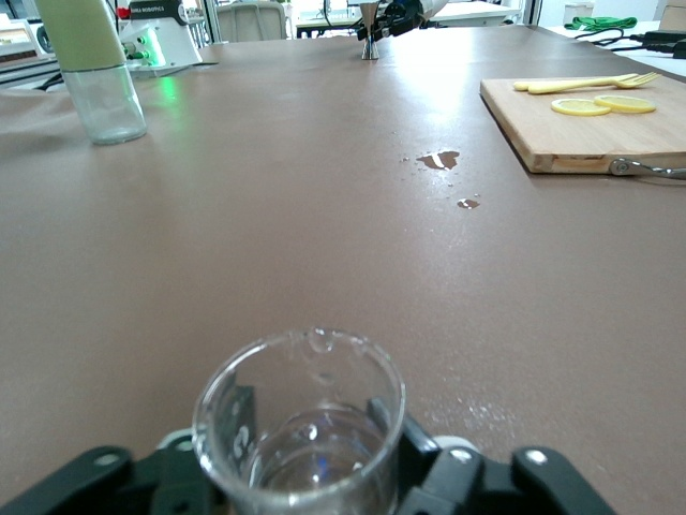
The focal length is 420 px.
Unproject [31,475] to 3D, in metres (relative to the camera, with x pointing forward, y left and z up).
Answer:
(0.146, 0.111, -0.077)

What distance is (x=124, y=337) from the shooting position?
20.4 centimetres

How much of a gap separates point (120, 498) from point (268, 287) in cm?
14.0

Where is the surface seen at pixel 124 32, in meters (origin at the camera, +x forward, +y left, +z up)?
(0.948, 0.510, 0.522)

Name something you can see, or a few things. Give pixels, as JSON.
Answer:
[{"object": "clear glass cup", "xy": [300, 430]}]

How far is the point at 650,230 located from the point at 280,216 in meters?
0.25

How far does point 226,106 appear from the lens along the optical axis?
0.64 meters

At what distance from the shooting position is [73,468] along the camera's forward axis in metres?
0.10

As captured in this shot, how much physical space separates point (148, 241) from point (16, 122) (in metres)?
0.55

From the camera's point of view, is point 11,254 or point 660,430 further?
point 11,254

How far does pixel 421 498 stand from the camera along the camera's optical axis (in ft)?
0.29

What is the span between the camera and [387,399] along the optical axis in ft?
0.48

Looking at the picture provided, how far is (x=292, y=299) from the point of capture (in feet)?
0.73

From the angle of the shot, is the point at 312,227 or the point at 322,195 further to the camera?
the point at 322,195

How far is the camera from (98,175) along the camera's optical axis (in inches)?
16.17

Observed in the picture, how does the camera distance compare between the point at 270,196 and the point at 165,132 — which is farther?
the point at 165,132

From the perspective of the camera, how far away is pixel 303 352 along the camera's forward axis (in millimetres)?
164

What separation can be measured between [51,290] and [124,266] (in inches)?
1.61
